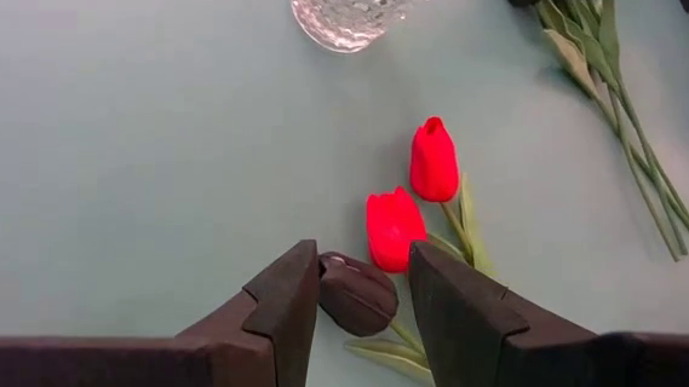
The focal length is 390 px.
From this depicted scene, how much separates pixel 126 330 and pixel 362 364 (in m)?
0.117

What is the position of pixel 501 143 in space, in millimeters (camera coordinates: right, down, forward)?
(117, -38, 295)

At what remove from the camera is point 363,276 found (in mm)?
190

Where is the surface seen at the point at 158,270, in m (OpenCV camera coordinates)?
(-0.083, 0.034, 0.172)

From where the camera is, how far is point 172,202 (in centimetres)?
18.1

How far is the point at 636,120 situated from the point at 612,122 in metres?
0.042

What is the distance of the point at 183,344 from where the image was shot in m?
0.034

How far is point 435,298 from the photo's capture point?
0.086 meters

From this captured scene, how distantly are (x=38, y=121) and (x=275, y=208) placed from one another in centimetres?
11.1

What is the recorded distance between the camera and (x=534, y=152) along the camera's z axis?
0.310 meters

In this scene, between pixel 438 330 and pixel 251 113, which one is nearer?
pixel 438 330

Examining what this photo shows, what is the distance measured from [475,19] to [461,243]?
0.181m

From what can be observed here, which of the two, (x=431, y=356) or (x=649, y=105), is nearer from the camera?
(x=431, y=356)

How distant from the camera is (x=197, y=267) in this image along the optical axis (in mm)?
180

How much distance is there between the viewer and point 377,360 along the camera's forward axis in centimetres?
21.0

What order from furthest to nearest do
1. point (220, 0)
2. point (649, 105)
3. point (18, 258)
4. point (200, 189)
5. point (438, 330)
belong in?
1. point (649, 105)
2. point (220, 0)
3. point (200, 189)
4. point (18, 258)
5. point (438, 330)

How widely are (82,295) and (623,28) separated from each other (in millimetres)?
521

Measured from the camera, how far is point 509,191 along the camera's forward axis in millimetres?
289

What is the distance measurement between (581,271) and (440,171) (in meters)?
0.170

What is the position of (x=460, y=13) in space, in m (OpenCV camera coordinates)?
(0.089, -0.139, 0.303)

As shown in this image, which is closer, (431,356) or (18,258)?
(431,356)

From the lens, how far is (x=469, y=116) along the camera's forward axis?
0.284 meters

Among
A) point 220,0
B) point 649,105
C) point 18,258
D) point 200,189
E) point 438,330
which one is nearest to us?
point 438,330
